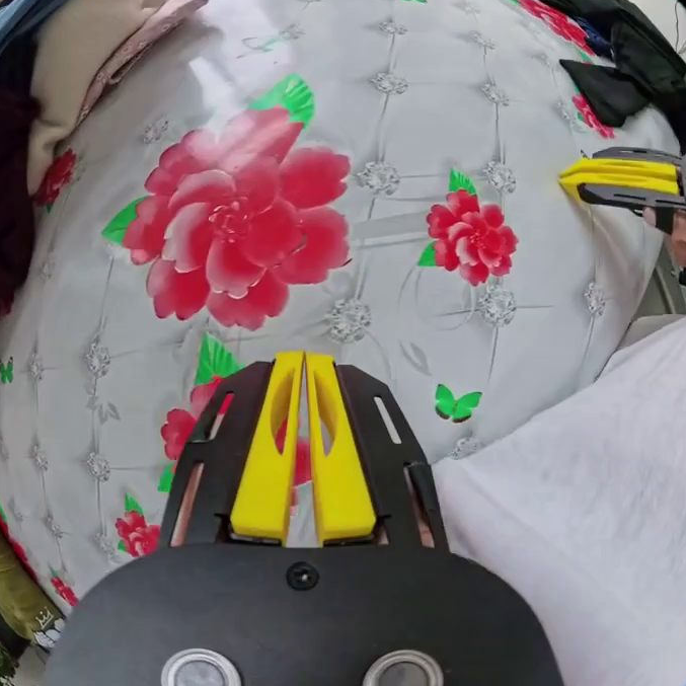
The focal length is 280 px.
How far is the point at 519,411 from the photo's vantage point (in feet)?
0.679

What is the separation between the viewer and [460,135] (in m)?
0.210

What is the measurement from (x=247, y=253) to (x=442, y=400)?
7.28 inches

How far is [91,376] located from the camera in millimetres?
202

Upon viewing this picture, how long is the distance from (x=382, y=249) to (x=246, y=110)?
0.604 ft

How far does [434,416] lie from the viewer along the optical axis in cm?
20.7

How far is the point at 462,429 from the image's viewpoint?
0.679 ft

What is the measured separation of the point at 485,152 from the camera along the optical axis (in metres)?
0.211

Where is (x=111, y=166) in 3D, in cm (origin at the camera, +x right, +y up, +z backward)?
(-23.5, 19.1, -20.2)

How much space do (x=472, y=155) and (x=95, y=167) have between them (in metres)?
0.385

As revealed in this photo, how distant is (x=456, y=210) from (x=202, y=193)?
21.0 centimetres

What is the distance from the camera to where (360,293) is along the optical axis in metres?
0.207

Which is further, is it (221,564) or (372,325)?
(372,325)

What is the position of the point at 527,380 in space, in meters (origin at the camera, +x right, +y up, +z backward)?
(0.152, -0.029, -0.207)

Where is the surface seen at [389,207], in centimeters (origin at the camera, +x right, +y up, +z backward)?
(3.8, 10.4, -20.6)

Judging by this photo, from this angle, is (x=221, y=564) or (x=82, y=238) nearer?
(x=221, y=564)

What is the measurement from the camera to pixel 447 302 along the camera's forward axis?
207 mm

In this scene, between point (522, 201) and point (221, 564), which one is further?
point (522, 201)

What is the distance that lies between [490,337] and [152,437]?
0.964 feet

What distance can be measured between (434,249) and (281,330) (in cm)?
13.1

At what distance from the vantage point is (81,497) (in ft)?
0.675
